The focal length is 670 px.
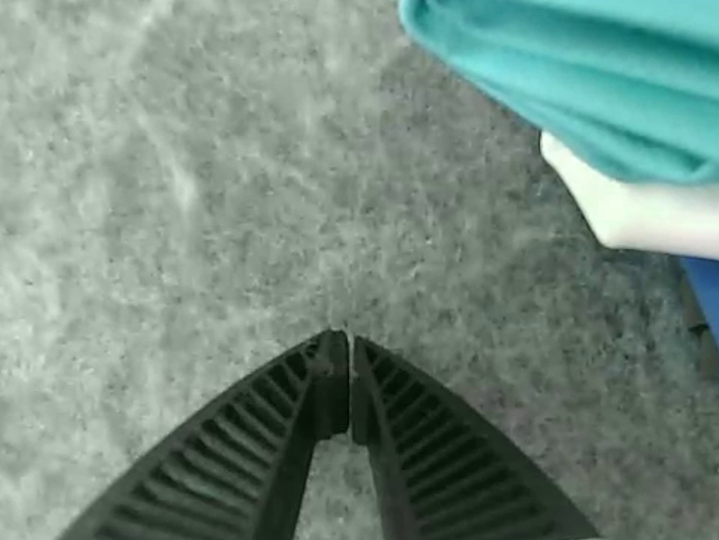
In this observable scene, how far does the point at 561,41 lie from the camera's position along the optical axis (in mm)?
78

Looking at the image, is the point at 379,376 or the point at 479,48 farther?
the point at 379,376

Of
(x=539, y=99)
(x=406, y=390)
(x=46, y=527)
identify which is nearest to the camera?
(x=539, y=99)

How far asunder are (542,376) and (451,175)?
4.3 cm

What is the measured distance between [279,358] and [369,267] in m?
0.027

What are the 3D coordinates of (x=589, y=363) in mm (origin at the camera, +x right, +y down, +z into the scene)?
(45, 18, 129)

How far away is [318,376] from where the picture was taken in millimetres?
114

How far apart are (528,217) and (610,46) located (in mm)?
59

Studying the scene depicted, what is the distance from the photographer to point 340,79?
13.5 cm

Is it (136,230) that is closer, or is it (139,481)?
(139,481)

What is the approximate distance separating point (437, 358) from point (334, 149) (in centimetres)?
4.6

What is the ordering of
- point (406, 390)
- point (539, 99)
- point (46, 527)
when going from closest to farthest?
1. point (539, 99)
2. point (406, 390)
3. point (46, 527)

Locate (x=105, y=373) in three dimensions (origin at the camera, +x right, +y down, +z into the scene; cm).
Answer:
(-5.0, 2.0, 13.6)

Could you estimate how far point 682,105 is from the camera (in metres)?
0.073

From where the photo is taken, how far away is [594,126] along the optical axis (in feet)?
0.270

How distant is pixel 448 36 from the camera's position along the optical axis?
0.089 m

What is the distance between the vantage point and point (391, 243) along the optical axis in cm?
13.3

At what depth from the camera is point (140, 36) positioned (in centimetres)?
13.9

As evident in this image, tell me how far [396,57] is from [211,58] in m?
0.038

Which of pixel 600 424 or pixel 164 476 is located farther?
pixel 600 424

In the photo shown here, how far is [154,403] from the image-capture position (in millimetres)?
135

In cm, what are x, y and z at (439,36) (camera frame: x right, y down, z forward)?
(1.1, -3.1, 8.9)

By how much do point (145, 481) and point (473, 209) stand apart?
76mm
